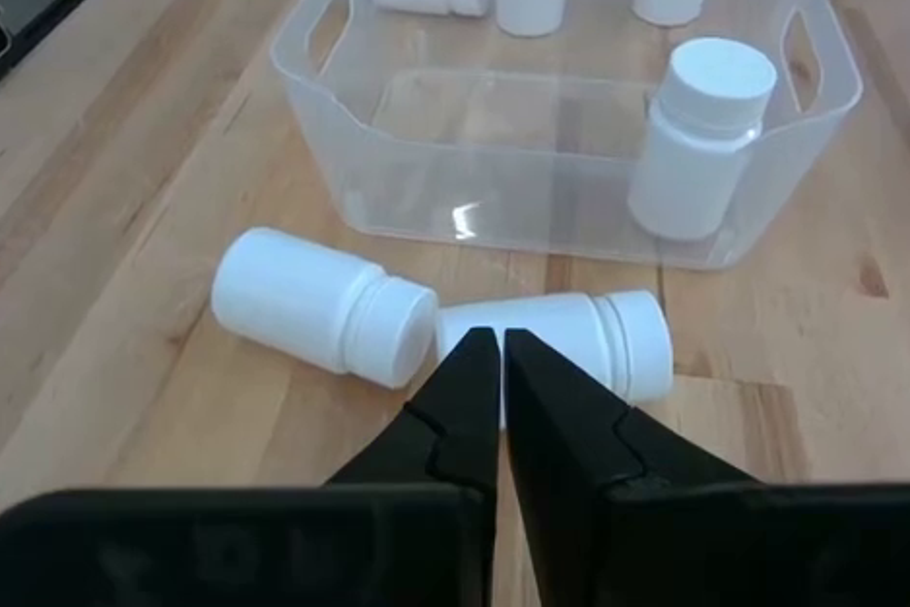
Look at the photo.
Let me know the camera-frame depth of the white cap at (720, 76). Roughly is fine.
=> That's 8 inches.
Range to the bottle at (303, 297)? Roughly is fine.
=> 8 inches from the camera.
